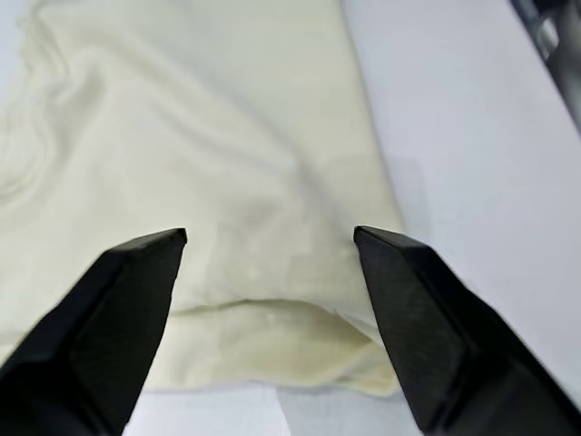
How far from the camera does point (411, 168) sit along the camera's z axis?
13.0 cm

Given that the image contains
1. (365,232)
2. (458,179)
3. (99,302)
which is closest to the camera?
(99,302)

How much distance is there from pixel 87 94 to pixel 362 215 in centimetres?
22.5

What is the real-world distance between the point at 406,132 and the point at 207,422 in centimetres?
16.0

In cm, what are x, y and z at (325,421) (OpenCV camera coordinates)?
(1.4, 7.3, 10.6)

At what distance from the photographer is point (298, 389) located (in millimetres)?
110

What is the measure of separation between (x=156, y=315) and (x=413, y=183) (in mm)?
116

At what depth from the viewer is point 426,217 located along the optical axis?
121mm

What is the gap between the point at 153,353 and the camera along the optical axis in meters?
0.077

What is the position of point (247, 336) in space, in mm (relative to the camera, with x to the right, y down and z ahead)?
(-18, 45, 117)

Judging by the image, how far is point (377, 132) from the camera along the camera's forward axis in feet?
0.458

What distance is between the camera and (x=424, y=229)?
11.9 centimetres

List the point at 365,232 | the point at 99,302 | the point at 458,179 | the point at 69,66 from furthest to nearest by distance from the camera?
the point at 69,66
the point at 458,179
the point at 365,232
the point at 99,302

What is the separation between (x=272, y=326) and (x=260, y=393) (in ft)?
0.091

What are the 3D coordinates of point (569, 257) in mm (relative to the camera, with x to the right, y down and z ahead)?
(110, 11, 107)

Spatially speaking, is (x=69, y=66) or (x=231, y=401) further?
(x=69, y=66)

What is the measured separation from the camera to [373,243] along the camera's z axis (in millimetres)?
83

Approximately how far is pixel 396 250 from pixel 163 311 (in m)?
0.070

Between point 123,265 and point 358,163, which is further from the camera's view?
point 358,163

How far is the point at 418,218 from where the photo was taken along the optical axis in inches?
4.76

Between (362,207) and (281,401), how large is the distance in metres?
0.088

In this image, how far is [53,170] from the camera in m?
0.189

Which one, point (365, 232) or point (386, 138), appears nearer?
point (365, 232)
